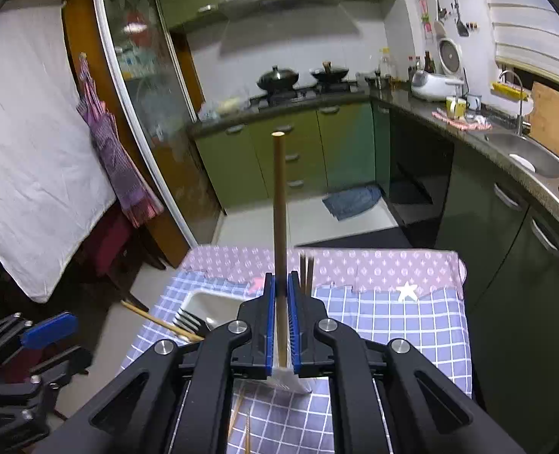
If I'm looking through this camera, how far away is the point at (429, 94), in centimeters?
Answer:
Depth: 95 centimeters.
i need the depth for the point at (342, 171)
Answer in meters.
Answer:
The depth is 1.74 meters.
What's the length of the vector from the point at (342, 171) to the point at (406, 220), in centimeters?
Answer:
Around 64 centimeters, point to point.
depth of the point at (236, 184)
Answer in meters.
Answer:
Roughly 1.79 meters from the viewpoint.
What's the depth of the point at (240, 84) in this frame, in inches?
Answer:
Close to 68 inches.
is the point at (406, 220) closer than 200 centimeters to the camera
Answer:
yes
